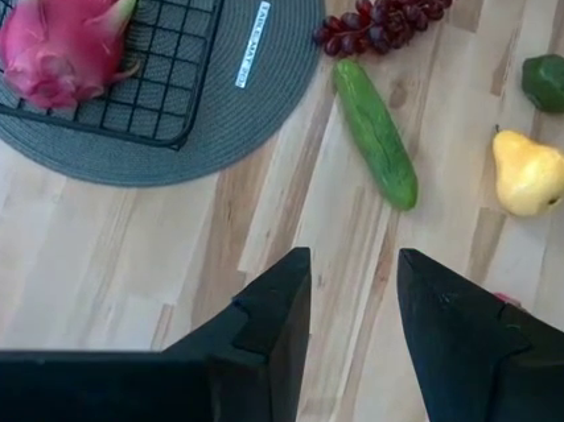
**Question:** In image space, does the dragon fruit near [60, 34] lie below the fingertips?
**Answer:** Nope.

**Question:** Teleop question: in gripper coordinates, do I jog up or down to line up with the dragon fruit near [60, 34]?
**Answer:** You'd move up.

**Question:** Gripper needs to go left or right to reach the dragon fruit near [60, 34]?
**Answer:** Pretty sure it's left.

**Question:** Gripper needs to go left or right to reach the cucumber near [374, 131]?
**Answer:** Pretty sure it's right.

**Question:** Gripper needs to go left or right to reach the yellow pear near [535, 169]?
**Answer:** Pretty sure it's right.

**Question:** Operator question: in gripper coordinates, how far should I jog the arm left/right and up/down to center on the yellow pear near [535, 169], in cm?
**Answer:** Shift 18.6 centimetres right and 5.7 centimetres down.

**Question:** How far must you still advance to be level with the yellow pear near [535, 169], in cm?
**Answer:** Estimated 28.4 centimetres.

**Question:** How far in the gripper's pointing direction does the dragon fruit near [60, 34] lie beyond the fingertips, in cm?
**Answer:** About 25.3 centimetres along the axis.

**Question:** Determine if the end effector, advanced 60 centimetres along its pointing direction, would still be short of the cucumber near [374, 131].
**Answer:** Nope

